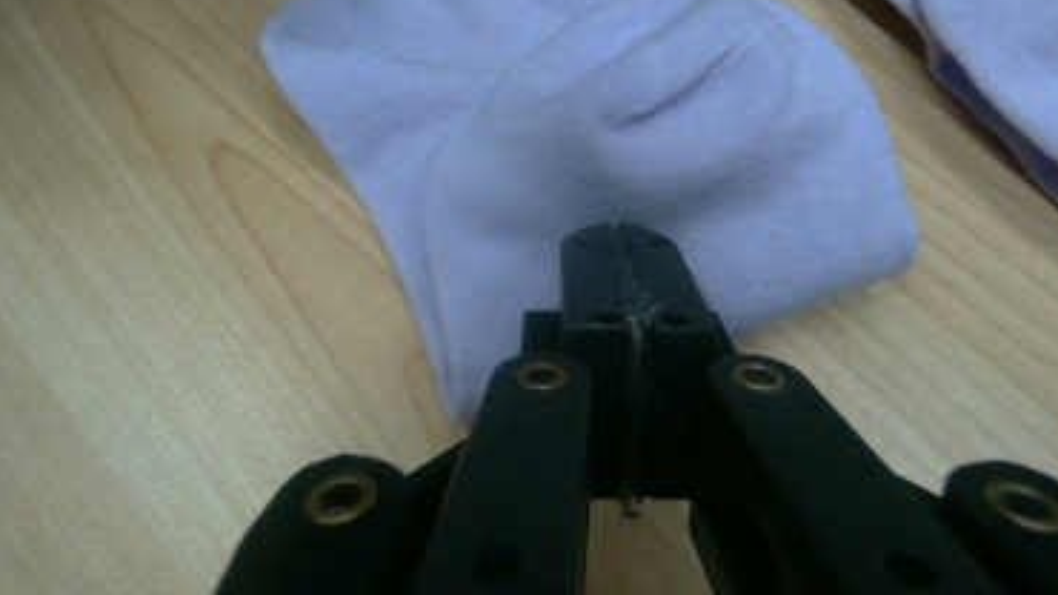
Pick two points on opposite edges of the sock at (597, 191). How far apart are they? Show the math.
True size: about 7.0 cm
Edge pixels: (430, 243), (873, 106)
Size in the image = sqrt((873 - 430)^2 + (243 - 106)^2) = 464 px
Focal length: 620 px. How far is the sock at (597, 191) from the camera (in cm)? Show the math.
Distance = focal length * true size / size in the image = 620 * 7.0 / 464 = 9.4 cm
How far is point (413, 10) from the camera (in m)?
0.117
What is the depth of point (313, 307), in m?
0.112
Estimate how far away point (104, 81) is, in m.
0.127
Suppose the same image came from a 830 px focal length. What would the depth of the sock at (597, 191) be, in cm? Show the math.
Distance = focal length * true size / size in the image = 830 * 7.0 / 464 = 12.5 cm
